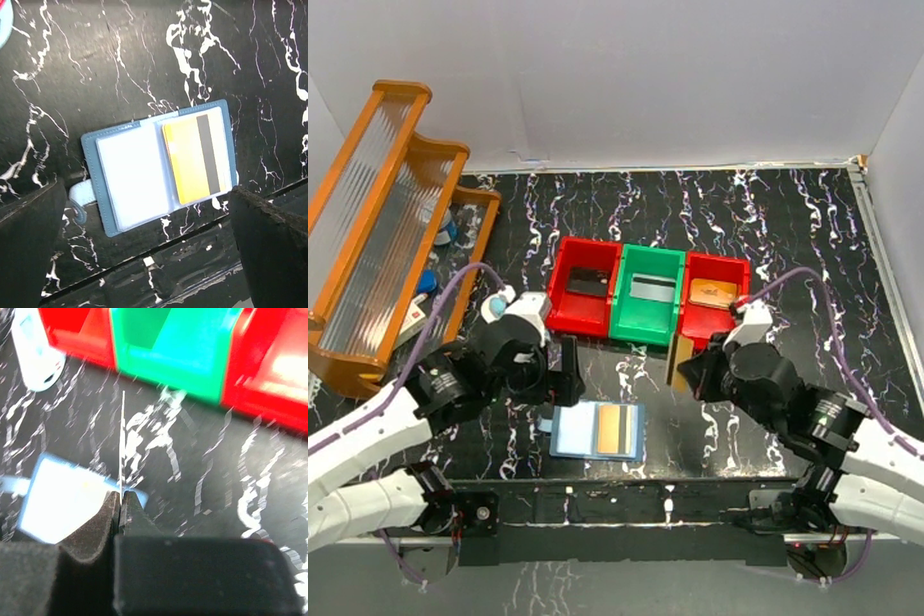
Question: How far away from the fingertips is the green bin at [172, 346]?
1: 9 in 2: 18 in 3: 4 in
Answer: 1

